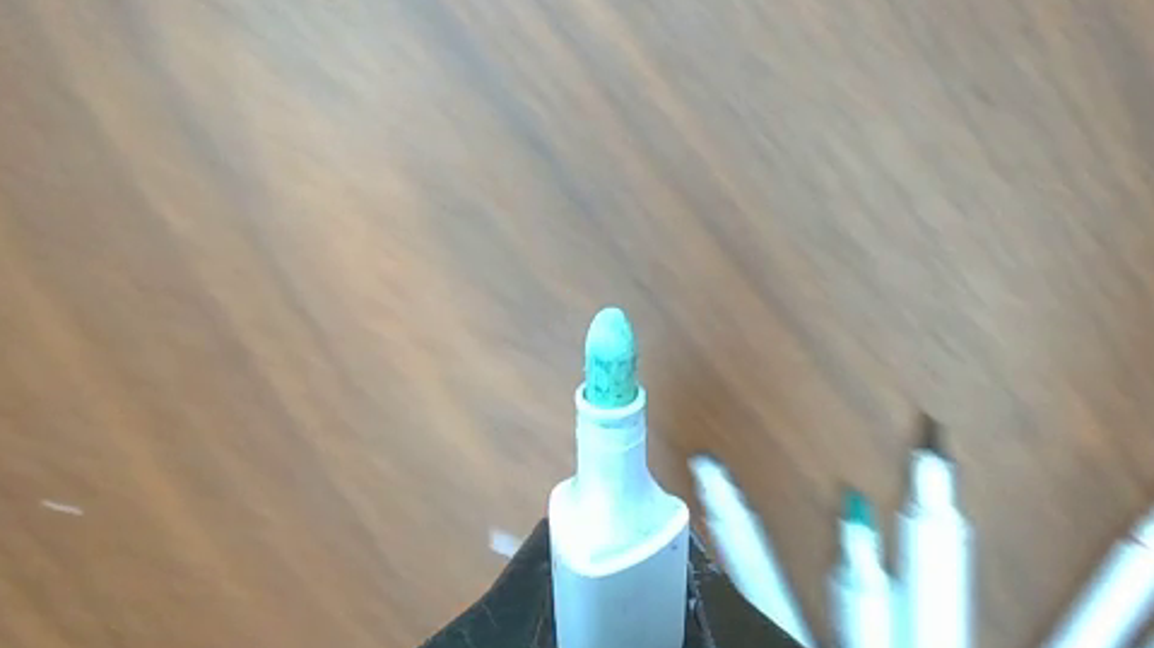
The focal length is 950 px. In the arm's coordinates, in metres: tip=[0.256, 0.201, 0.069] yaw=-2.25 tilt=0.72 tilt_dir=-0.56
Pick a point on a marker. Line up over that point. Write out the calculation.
Marker: at (1121, 596)
Going straight down, the gripper lands at: (651, 463)
Error right in the picture ≈ 0.098 m
Error up in the picture ≈ -0.024 m
Picture right, in the arm's axes = (cos(yaw), sin(yaw)) = (cos(-2.25), sin(-2.25)) = (-0.628, -0.778)
Picture up, in the arm's axes = (-sin(yaw), cos(yaw)) = (0.778, -0.628)
Move = error right · picture right + error up · picture up = 0.098 · (-0.628, -0.778) + (-0.024) · (0.778, -0.628) = (-0.080, -0.061) m
New position = tip + move = (0.256, 0.201) + (-0.080, -0.061) = (0.176, 0.140) m
Length of the move = √((-0.080)² + (-0.061)²) = 0.101 m
Lined up before moving (within 0.02 m)? 0.101 ≥ 0.02, so no
